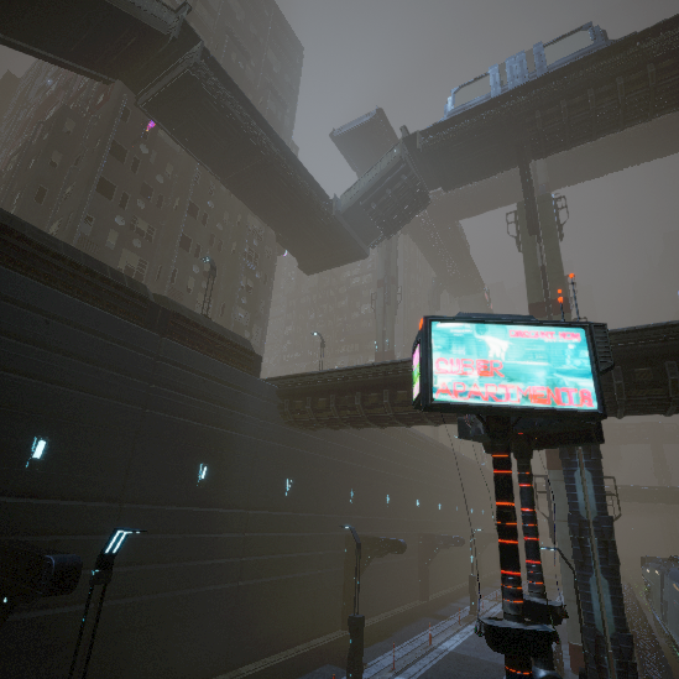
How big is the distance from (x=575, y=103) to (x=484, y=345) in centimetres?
2429

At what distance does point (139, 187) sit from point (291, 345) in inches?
2038

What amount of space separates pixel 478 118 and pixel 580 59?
5.50 m

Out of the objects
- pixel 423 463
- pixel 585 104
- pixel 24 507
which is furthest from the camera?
pixel 423 463

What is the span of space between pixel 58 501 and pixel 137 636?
5.42m

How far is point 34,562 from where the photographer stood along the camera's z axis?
799cm

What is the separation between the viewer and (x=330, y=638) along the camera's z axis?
19.7 meters

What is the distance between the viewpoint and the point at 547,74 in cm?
2354

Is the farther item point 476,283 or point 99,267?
point 476,283

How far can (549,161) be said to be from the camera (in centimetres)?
4282

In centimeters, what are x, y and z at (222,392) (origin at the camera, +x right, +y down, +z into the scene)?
(-509, 232, 1679)

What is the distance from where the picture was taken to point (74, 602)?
10754 millimetres

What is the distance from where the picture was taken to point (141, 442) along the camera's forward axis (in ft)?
44.3

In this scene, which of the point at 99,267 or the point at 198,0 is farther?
the point at 198,0

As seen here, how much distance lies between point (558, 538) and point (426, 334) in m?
19.8

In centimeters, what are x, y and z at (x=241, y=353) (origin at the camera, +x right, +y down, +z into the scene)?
(-473, 69, 1889)

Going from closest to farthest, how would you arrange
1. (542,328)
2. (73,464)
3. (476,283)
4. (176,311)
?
1. (542,328)
2. (73,464)
3. (176,311)
4. (476,283)

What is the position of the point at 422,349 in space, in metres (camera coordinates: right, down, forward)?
(1.32, 0.17, 6.40)

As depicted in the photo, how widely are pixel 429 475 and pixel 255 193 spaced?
93.7ft

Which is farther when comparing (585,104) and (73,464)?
(585,104)

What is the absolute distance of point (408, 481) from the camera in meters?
32.5

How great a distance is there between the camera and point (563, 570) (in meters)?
19.6

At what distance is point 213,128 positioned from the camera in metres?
23.1
